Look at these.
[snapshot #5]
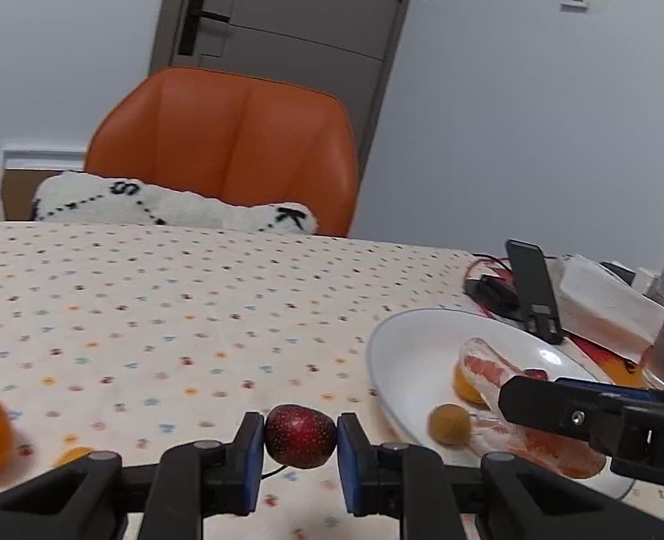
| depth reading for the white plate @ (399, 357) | 32.3 centimetres |
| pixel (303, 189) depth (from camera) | 78.7 centimetres |
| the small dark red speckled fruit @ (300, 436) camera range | 13.8 centimetres |
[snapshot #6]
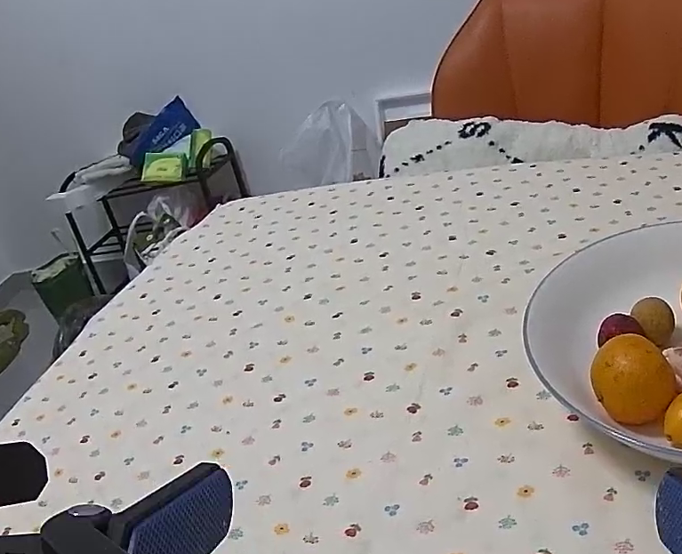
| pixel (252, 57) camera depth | 194.7 centimetres |
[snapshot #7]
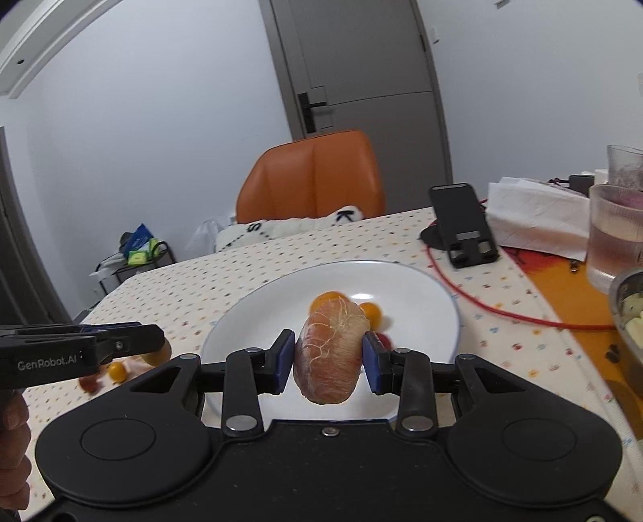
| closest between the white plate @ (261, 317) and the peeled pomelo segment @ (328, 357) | the peeled pomelo segment |
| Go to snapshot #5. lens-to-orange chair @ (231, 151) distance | 82.9 centimetres |
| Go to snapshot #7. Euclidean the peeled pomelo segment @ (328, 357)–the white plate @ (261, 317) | 17.6 centimetres |
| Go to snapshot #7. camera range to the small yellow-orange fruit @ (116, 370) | 25.2 centimetres |
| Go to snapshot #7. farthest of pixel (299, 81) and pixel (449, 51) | pixel (299, 81) |
